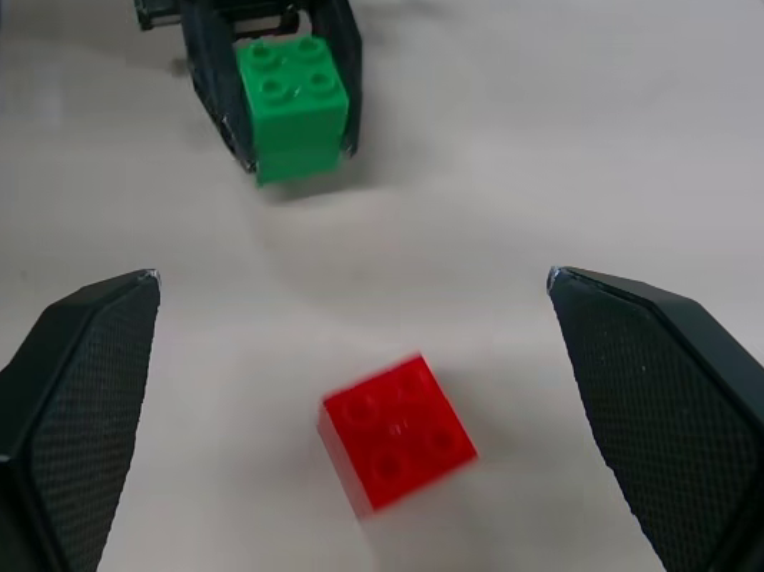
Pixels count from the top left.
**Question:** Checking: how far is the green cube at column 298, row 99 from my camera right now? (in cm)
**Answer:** 18.2cm from the camera.

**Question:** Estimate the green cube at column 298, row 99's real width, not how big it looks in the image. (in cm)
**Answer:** My estimate is 3.2cm.

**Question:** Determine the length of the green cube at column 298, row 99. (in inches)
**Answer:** I'd put the green cube at column 298, row 99 at 1.9in.

